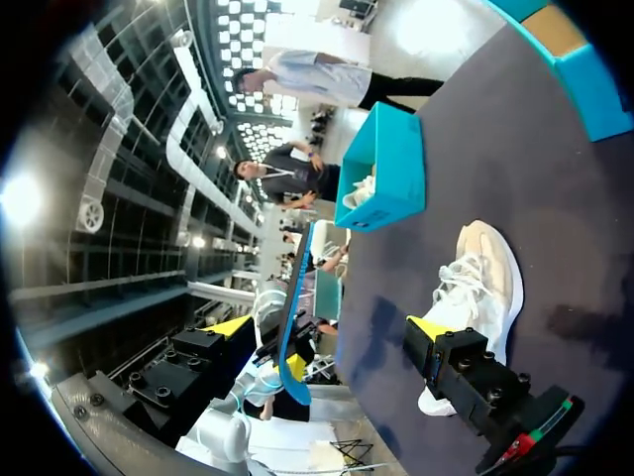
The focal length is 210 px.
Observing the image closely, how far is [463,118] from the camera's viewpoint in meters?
0.321

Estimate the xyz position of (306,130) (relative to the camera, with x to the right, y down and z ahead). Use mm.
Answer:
(-773, -3628, 5952)

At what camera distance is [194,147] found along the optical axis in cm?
461.2

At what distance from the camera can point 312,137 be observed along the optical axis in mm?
6019

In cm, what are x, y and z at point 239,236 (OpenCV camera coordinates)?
(-346.9, -27.8, 738.0)

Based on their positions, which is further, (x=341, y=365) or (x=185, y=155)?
(x=185, y=155)

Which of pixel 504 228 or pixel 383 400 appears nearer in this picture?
pixel 504 228

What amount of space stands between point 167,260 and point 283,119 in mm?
5528

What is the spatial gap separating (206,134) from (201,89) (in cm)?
152.5

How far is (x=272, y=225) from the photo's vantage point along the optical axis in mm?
6712

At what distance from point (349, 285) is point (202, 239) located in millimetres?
6601

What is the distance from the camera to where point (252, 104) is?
508.7 cm

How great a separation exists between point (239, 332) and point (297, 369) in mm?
212

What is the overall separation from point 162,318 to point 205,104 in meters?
6.169

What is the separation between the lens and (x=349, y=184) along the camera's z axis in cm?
81.3

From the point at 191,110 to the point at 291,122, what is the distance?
3237mm

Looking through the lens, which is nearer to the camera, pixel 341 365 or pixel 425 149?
pixel 425 149

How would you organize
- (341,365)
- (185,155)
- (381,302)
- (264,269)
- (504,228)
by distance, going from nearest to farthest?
(504,228) → (381,302) → (341,365) → (185,155) → (264,269)

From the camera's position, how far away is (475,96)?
27.1cm

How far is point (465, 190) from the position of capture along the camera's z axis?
331 millimetres

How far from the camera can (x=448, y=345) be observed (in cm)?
6.6

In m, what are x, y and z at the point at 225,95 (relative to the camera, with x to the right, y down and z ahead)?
(-3.260, -4.581, 4.633)

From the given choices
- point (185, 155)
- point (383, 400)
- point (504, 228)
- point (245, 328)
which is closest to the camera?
point (245, 328)
